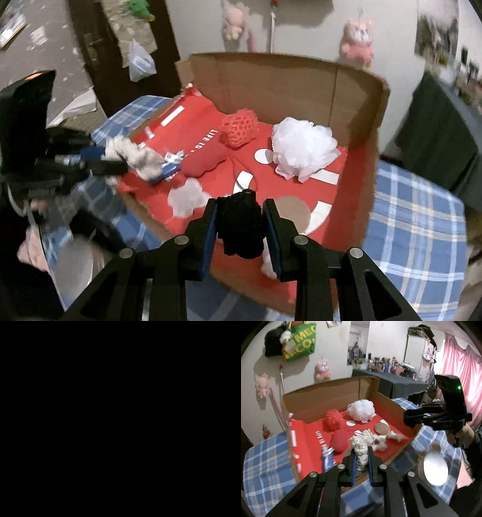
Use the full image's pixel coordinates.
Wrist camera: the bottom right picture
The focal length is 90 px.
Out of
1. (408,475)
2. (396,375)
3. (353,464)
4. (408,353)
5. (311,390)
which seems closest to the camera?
(408,475)

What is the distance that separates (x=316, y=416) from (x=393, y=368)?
4.541 feet

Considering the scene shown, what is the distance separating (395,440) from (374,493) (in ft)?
0.596

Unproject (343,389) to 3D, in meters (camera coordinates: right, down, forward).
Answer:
(-0.069, -0.130, 0.314)

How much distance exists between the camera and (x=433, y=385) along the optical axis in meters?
1.496

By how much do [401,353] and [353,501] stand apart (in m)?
2.214

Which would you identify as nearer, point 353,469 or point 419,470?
point 353,469

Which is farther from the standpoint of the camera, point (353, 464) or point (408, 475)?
point (353, 464)

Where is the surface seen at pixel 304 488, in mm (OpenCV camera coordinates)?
(-46, 50, 50)

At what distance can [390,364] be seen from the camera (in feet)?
3.967

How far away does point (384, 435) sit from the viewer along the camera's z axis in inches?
11.85

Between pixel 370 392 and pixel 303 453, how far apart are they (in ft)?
1.170

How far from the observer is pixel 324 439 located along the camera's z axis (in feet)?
0.876

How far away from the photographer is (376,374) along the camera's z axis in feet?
2.999

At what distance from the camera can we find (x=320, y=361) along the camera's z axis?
79.9cm

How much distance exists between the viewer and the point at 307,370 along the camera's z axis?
0.776m

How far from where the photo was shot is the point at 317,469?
0.185m
